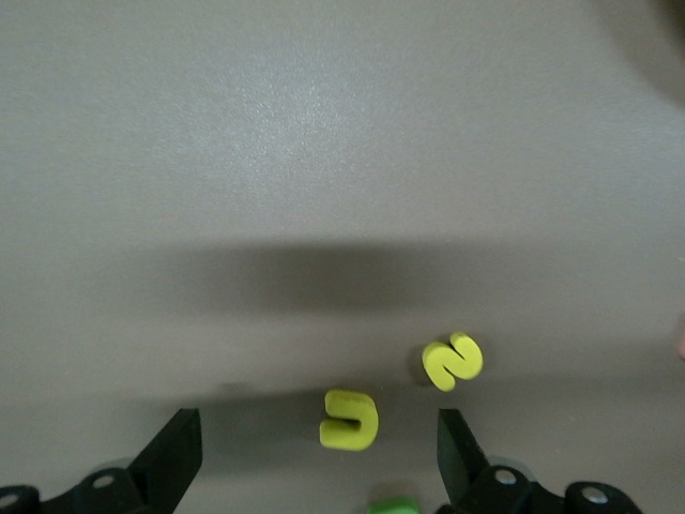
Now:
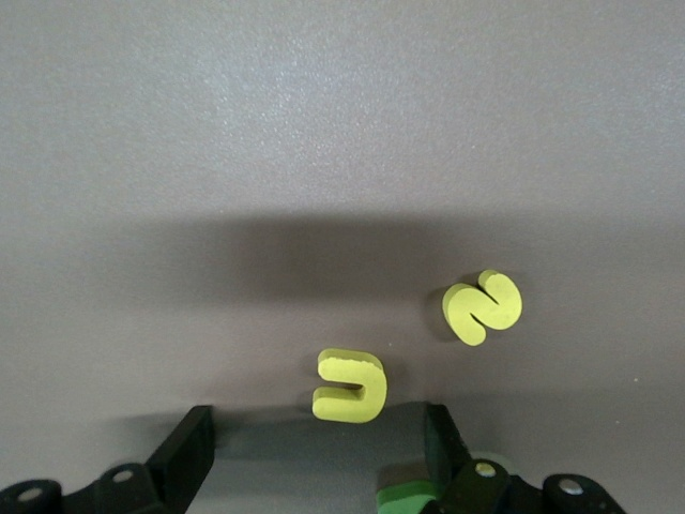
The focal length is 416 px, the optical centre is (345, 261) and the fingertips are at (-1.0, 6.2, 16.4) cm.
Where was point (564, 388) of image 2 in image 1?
[515, 425]
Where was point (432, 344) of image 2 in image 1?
[414, 388]
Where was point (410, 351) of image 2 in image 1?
[396, 394]
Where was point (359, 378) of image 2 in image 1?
[356, 415]
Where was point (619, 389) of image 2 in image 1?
[556, 426]
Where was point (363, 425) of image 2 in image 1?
[359, 453]
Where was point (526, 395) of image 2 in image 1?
[485, 431]
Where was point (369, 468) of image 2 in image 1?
[362, 486]
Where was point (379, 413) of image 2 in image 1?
[372, 443]
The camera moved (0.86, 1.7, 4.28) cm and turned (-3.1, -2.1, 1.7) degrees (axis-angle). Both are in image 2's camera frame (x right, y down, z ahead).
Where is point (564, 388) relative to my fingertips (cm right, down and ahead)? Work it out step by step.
Same point in image 1: (515, 425)
Lens distortion: small
Corrected for the turn = (515, 425) rotated by (3.1, 2.1, -1.7) degrees = (534, 397)
Parallax in x = 534 − 564 = -30 px
Pixels from centre = 534 − 345 = 189 px
Depth = (focal length × move right − pixels from centre × move ahead) / parallax = (416 × 0.86 − 189 × 4.28) / (-30) = (357.76 − 808.92) / (-30) = -451.16 / (-30) = 15.0 cm
Right of the camera = (x − centre x) × depth / focal length = (564 − 345) × 15.0 / 416 = 7.9 cm
Down from the camera = (y − centre y) × depth / focal length = (388 − 261) × 15.0 / 416 = 4.6 cm
From the fingertips = (right, down, depth) − fingertips = (7.9, 4.6, 15.0) − (-1.0, 6.2, 16.4) = (8.9, -1.6, -1.4) cm
Would the fingertips close on that exact spot? no
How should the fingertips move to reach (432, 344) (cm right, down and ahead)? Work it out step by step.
Same point in image 1: (414, 388)
Lens distortion: small
Corrected for the turn = (414, 388) rotated by (3.1, 2.1, -1.7) degrees = (432, 362)
Parallax in y = 362 − 344 = 18 px
Pixels from centre = 362 − 261 = 101 px
Depth = (focal length × move down − pixels from centre × move ahead) / parallax = (416 × 1.7 − 101 × 4.28) / 18 = (707.2 − 432.28) / 18 = 274.92 / 18 = 15.3 cm
Right of the camera = (x − centre x) × depth / focal length = (432 − 345) × 15.3 / 416 = 3.2 cm
Down from the camera = (y − centre y) × depth / focal length = (344 − 261) × 15.3 / 416 = 3.1 cm
From the fingertips = (right, down, depth) − fingertips = (3.2, 3.1, 15.3) − (-1.0, 6.2, 16.4) = (4.2, -3.1, -1.1) cm
Would the fingertips close on that exact spot? no
